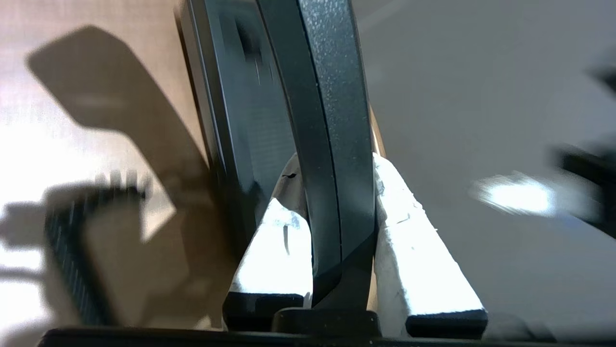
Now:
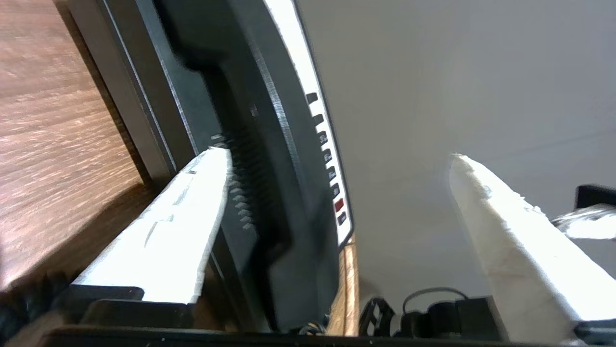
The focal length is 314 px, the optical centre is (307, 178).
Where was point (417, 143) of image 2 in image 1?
[513, 167]
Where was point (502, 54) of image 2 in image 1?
out of view
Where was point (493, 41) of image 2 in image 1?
out of view
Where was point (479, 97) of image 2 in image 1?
[601, 123]
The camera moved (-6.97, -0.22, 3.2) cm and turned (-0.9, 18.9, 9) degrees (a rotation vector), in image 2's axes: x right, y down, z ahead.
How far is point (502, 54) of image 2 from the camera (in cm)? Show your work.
In image 1: out of view, so can't triangulate
Depth by eye ≈ 64.2 cm
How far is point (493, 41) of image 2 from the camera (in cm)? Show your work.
In image 1: out of view, so can't triangulate
Depth by eye ≈ 63.6 cm
